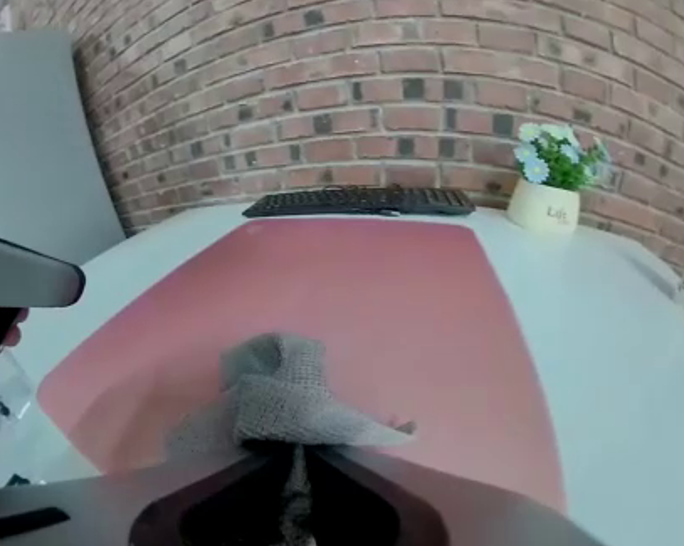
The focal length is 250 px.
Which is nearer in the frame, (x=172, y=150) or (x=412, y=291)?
(x=412, y=291)

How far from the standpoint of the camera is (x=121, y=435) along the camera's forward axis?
105 mm

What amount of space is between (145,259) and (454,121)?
0.642m

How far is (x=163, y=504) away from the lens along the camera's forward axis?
3.5 centimetres

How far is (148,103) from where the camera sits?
0.554m

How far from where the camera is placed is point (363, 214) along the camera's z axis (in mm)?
465

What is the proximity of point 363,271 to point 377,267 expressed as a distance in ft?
0.054

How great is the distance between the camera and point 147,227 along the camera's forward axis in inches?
30.82

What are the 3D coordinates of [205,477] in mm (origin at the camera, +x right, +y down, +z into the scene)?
(-39, 61, 53)

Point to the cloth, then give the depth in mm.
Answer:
(279, 387), 98 mm

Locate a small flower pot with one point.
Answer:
(548,195)

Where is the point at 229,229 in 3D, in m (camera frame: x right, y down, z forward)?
(-0.210, -0.088, 0.451)

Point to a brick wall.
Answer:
(434, 26)

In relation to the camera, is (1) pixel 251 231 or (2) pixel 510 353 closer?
(2) pixel 510 353

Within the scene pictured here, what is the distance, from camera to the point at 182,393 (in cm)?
14.0

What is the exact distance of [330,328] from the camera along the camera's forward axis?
0.199m

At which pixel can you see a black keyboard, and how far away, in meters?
(358, 204), 0.461 meters

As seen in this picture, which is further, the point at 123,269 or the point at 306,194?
the point at 306,194

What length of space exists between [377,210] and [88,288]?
518 mm

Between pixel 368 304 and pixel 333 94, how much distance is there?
19.41 inches

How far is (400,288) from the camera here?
24.7 cm
